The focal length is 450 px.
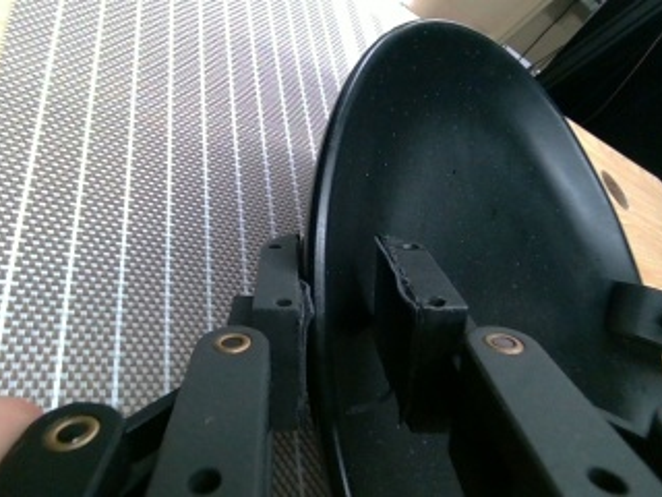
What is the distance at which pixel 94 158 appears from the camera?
0.129 metres

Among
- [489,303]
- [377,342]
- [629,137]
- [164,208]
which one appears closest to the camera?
[377,342]

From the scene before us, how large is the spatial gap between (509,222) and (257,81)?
0.127 meters

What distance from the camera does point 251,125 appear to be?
0.179 m

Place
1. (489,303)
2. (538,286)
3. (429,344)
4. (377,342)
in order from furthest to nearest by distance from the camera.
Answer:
(538,286)
(489,303)
(377,342)
(429,344)

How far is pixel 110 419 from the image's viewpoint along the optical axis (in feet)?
0.185

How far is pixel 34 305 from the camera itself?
0.335 feet

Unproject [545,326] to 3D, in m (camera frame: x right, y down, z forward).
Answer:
(0.091, 0.033, 0.197)

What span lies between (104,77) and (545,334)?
0.645 feet

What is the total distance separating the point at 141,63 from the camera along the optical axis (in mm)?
157

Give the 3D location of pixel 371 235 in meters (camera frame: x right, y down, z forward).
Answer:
(0.012, -0.004, 0.135)

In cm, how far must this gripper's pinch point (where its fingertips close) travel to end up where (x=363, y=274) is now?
1.0

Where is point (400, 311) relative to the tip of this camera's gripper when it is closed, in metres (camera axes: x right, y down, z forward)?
(0.011, 0.004, -0.031)

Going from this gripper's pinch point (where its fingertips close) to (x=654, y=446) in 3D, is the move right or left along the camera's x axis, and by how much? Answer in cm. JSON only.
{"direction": "right", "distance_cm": 4.1}

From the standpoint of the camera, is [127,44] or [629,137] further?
[629,137]

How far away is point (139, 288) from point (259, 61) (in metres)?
0.127

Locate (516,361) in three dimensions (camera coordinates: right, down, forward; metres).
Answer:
(0.027, 0.017, 0.068)

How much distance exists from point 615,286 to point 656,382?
0.045 m

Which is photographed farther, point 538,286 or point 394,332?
point 538,286

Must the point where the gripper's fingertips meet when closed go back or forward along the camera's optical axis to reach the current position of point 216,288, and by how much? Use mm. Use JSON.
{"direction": "forward", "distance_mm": 22}

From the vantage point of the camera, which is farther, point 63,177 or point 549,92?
point 549,92

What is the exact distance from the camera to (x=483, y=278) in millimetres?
183

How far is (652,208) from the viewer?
0.560 metres

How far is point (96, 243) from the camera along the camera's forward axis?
118 mm

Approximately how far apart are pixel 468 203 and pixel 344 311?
0.351 ft

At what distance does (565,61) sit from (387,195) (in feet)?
5.253

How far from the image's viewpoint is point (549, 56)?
1.930 m
